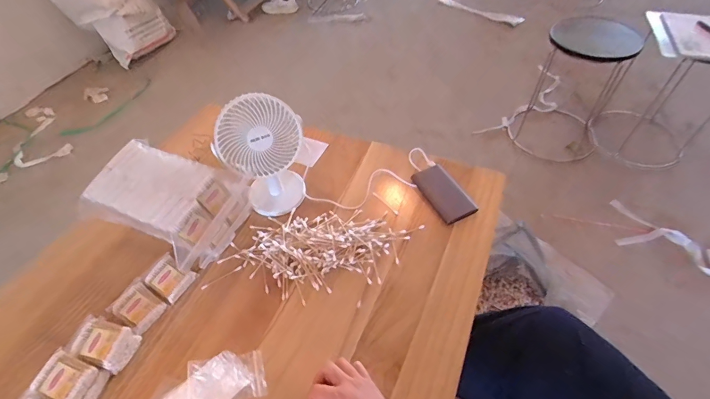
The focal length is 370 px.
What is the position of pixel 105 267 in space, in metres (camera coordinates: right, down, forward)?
(-0.456, 0.124, 0.666)

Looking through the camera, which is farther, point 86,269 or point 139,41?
point 139,41

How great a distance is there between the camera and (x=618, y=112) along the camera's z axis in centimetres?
155.2

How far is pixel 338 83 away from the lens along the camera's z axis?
6.254ft

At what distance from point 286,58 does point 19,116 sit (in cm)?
134.3

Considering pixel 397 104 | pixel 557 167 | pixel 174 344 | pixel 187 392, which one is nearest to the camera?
pixel 187 392

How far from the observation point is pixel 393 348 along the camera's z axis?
0.55 m

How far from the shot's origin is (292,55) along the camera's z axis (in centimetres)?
202.4

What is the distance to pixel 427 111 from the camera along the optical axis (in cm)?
167.3

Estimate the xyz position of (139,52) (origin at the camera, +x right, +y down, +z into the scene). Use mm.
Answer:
(-1195, -817, 2035)

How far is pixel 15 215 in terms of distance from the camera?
1435mm

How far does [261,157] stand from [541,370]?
547 mm

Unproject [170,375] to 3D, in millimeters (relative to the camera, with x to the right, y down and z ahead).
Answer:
(-274, 261, 540)

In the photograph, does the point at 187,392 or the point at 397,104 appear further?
the point at 397,104

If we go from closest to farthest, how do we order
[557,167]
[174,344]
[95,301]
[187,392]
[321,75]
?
1. [187,392]
2. [174,344]
3. [95,301]
4. [557,167]
5. [321,75]

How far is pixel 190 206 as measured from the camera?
0.56 meters

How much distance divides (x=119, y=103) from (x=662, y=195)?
2.55m

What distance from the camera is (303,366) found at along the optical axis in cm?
56.4

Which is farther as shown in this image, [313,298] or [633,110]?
[633,110]

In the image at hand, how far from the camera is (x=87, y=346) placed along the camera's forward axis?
21.03 inches

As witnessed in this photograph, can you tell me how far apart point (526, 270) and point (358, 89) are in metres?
1.21

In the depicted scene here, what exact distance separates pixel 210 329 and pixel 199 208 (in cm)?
19.6

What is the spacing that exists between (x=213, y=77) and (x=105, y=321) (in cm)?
173.2
